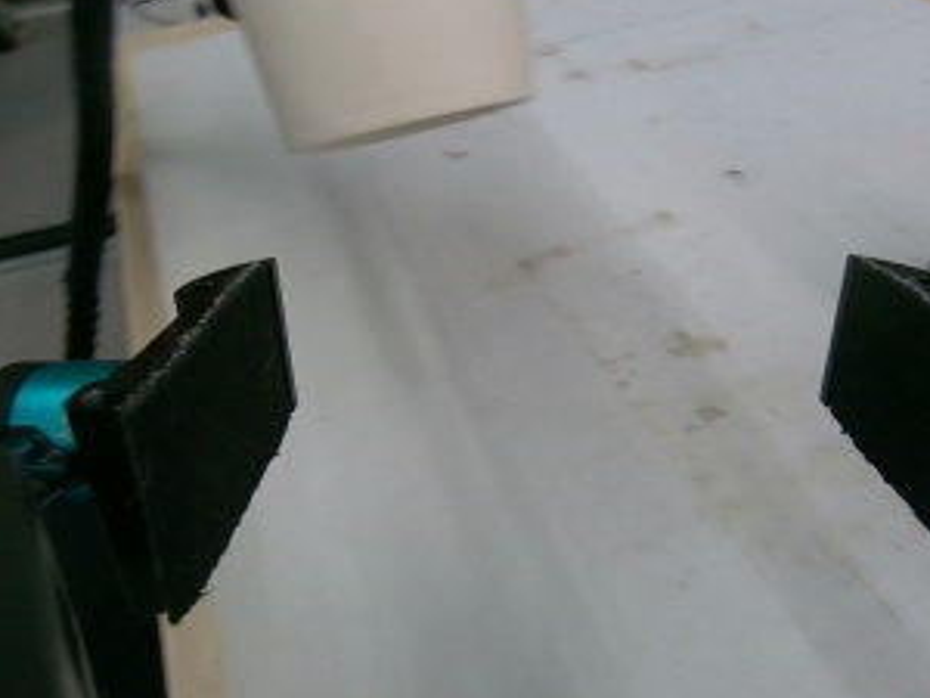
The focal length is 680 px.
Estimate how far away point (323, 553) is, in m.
0.196
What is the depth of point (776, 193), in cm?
30.8
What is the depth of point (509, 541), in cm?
19.6
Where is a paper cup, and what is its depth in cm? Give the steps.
Position in the image: (389, 41)
Edges: (252, 55), (528, 55)
Span in pixels = 528 - 252 = 276 px
Real span: about 5.3 cm
Depth = focal length * real span / span in pixels = 680 * 5.3 / 276 = 13.1 cm
